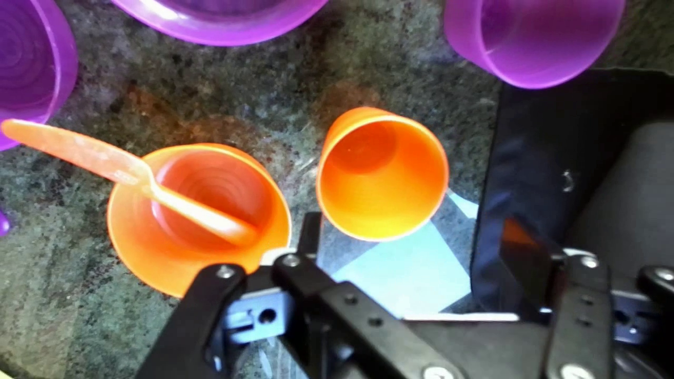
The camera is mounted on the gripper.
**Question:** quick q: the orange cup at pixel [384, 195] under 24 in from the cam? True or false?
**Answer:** True.

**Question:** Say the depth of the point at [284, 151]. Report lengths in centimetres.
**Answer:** The camera is 29.5 cm from the point at [284, 151].

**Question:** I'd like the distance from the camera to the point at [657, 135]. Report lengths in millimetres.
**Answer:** Maybe 277 mm.

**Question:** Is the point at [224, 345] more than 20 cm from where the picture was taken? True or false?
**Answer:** False.

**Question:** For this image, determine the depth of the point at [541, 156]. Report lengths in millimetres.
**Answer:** Estimated at 316 mm.

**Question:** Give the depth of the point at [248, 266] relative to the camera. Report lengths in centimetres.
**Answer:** Approximately 29.8 cm.

